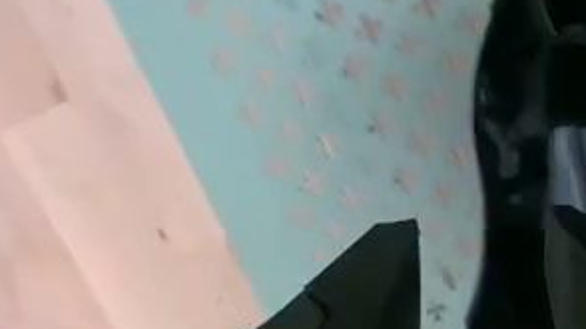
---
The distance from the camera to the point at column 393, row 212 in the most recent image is 17.7 cm.
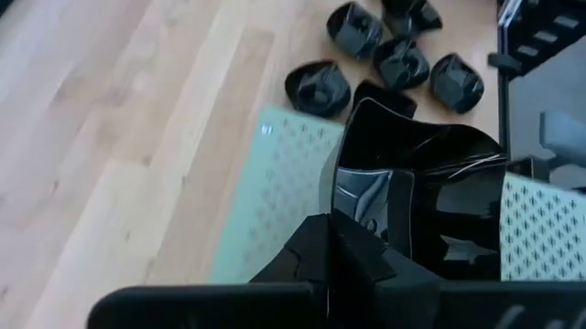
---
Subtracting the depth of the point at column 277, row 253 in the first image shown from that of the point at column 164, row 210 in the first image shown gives 17.1 cm.
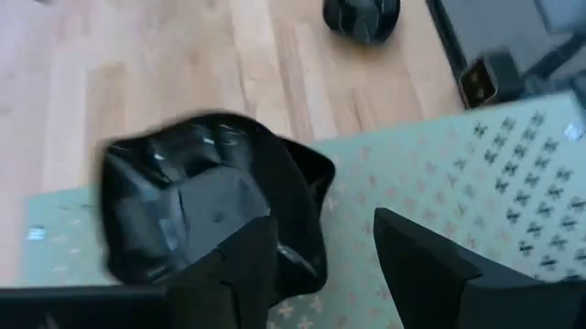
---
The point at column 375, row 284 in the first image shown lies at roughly 7.7 cm from the camera.
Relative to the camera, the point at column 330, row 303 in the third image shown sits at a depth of 14.4 cm.
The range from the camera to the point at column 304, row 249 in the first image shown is 18.8 cm.
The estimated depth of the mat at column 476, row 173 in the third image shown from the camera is 15.7 cm.
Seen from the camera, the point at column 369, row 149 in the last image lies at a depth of 16.5 cm.
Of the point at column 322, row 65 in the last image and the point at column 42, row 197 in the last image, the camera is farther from the point at column 322, row 65 in the last image.
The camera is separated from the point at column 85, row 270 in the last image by 15.8 cm.
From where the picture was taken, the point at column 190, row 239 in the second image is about 33.8 cm away.
